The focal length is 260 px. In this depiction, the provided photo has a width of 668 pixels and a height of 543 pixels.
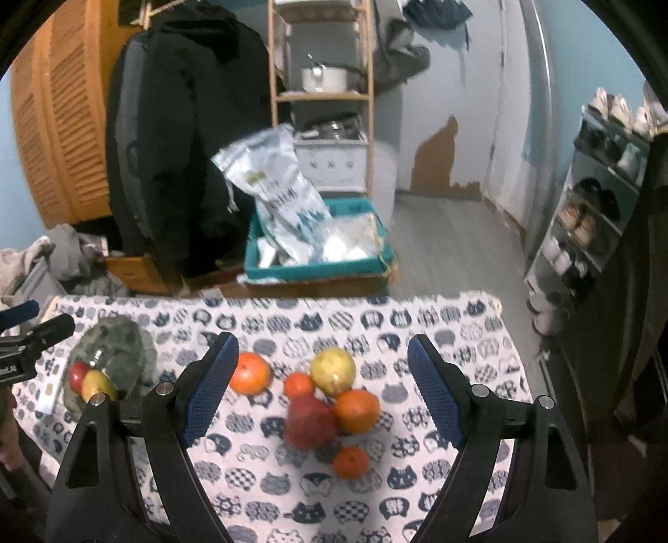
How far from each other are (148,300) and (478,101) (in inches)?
74.31

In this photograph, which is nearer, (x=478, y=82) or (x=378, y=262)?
(x=378, y=262)

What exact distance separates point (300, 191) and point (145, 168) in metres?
0.423

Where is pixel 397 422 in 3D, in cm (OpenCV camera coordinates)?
(10.5, 21.4, 30.8)

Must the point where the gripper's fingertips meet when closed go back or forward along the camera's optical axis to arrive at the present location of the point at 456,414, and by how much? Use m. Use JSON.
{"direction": "back", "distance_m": 0.065}

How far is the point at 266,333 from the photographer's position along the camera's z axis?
0.421 meters

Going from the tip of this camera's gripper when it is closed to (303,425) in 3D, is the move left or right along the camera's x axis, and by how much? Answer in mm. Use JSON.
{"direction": "left", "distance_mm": 23}

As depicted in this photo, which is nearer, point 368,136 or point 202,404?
point 202,404

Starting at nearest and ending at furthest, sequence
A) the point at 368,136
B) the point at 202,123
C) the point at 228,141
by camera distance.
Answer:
1. the point at 202,123
2. the point at 228,141
3. the point at 368,136

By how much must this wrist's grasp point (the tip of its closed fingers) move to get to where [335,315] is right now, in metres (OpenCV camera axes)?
(0.019, 0.040, 0.303)

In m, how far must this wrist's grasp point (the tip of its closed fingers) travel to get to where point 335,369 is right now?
0.210

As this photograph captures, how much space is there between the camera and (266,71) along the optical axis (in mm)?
675

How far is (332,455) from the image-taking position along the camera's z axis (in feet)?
0.909

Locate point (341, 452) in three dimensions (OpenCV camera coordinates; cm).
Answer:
(2.2, 22.0, 25.4)

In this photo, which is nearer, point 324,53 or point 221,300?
point 221,300

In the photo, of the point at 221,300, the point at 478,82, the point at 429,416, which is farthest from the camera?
the point at 478,82

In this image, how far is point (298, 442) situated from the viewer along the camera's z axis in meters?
0.252

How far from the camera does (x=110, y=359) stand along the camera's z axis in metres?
0.372

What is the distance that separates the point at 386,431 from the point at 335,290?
0.374 meters

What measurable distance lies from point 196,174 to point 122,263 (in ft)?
2.018

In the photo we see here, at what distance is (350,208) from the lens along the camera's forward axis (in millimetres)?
772

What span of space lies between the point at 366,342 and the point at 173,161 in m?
0.589

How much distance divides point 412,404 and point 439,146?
62.06 inches

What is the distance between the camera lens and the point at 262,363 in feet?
1.122

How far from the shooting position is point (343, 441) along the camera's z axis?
294mm

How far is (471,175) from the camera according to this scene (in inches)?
58.83

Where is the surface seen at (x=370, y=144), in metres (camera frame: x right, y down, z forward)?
(0.138, -0.367, 0.682)
